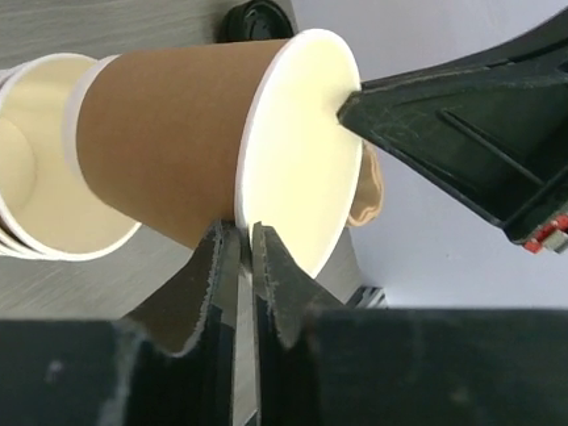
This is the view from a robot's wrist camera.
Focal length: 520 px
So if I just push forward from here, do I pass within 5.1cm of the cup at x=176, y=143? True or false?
True.
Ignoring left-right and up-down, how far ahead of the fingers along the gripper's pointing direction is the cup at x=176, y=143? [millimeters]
22mm.
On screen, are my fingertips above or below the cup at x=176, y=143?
Below.
